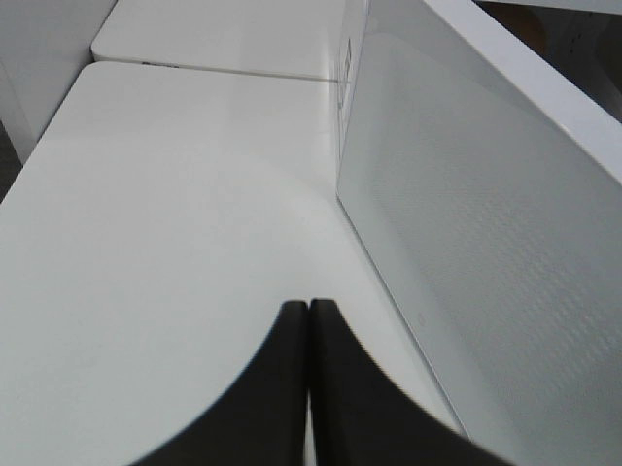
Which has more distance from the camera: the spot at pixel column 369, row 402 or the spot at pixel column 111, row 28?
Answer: spot at pixel column 111, row 28
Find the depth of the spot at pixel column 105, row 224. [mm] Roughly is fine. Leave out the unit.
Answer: 479
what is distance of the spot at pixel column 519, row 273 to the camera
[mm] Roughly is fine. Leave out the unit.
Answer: 275
